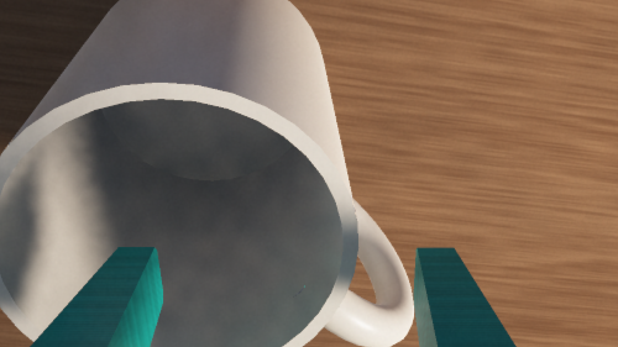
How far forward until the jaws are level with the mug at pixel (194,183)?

About 6.9 cm.

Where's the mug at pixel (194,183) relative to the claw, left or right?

Left.

